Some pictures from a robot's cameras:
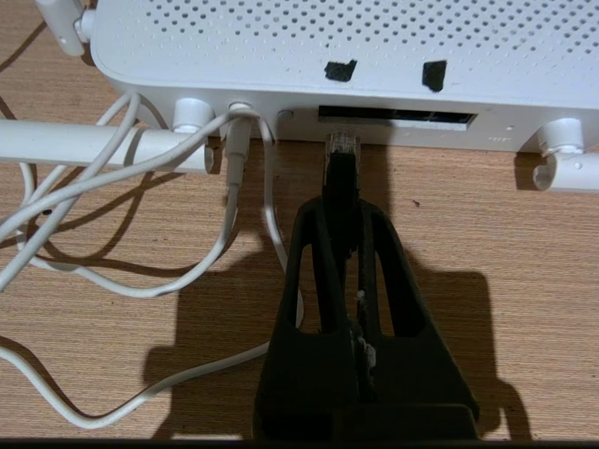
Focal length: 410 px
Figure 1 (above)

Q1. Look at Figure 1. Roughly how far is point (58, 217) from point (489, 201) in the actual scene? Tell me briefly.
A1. Straight line: 151 mm.

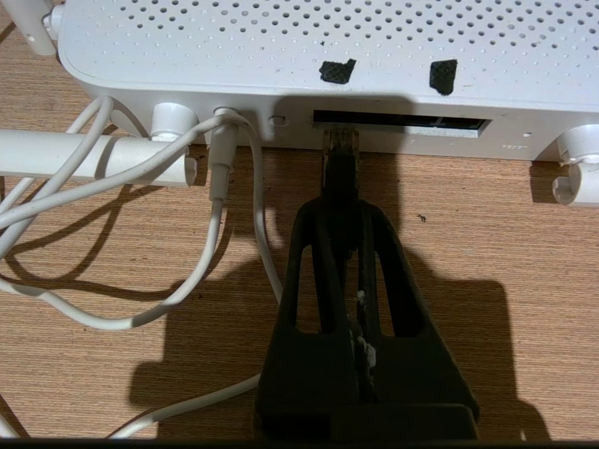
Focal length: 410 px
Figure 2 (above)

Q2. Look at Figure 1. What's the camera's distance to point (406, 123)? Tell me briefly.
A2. Roughly 152 mm from the viewpoint.

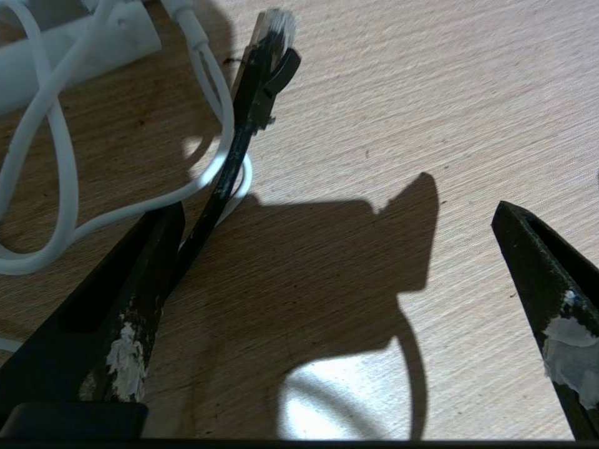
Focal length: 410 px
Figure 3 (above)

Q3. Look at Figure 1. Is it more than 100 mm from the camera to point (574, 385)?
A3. Yes

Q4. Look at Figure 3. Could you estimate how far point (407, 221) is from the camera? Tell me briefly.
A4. Around 162 mm.

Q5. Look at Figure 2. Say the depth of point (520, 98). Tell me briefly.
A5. About 119 mm.

